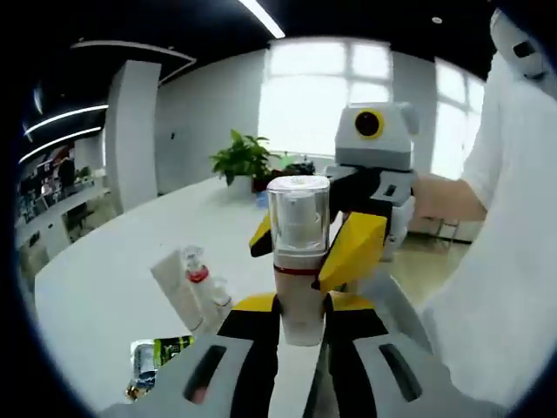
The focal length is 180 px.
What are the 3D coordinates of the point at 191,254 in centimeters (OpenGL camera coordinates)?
(-17.4, -6.6, -26.4)

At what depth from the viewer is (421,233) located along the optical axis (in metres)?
2.329

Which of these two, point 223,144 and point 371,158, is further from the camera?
point 223,144

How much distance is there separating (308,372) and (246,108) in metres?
2.671

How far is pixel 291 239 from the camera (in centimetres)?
7.8

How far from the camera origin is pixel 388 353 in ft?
0.158

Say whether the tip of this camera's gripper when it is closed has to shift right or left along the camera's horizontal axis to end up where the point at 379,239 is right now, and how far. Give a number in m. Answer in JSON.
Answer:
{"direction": "right", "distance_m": 0.045}

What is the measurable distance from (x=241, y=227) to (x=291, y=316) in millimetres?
644

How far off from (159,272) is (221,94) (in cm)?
281.9

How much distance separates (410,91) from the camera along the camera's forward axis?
1560 millimetres

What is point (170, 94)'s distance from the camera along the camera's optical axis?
7.290 feet

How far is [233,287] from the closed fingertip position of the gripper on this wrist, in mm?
350

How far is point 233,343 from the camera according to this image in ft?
0.183

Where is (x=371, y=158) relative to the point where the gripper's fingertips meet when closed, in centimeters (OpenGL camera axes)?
(7.2, 10.3, -3.1)

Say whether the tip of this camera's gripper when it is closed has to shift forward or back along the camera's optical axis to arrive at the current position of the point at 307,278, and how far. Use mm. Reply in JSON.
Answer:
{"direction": "back", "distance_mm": 38}

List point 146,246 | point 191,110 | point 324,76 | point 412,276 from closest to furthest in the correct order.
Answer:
1. point 146,246
2. point 412,276
3. point 324,76
4. point 191,110

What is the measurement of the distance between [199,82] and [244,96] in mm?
973

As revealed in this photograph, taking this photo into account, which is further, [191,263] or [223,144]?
[223,144]

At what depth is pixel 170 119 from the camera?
2.371 metres

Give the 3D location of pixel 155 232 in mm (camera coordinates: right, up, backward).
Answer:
(-585, -76, -597)

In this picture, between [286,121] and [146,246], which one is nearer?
[146,246]

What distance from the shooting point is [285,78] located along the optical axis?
1.925m

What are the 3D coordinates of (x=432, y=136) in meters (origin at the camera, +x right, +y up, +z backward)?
(1.691, 0.975, -1.679)

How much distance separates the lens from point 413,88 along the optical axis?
59.84 inches

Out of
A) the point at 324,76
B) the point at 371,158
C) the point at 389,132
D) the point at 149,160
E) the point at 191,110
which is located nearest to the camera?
the point at 389,132

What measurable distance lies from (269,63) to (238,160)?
196.3 cm

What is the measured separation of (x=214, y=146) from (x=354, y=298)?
2.853 m
